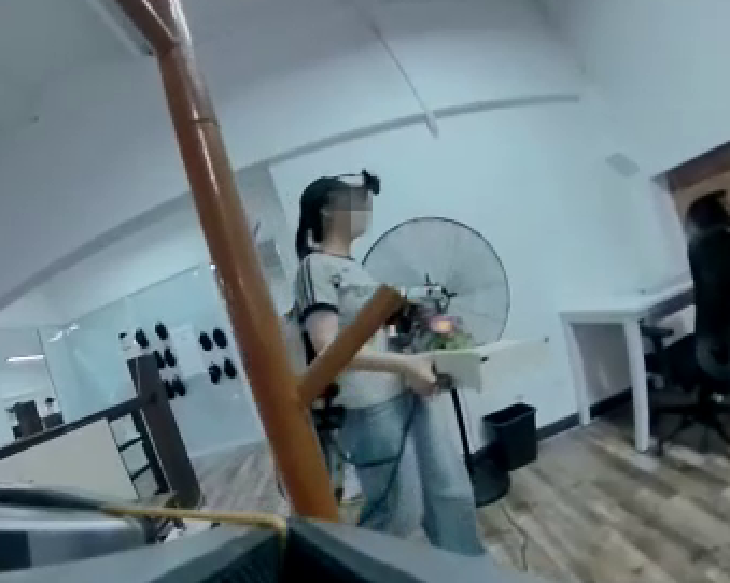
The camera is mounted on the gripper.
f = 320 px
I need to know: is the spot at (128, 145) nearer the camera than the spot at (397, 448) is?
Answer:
no
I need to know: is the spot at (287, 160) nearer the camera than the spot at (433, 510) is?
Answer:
no
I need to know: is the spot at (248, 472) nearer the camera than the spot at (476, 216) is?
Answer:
no
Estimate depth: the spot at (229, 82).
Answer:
1.88 m
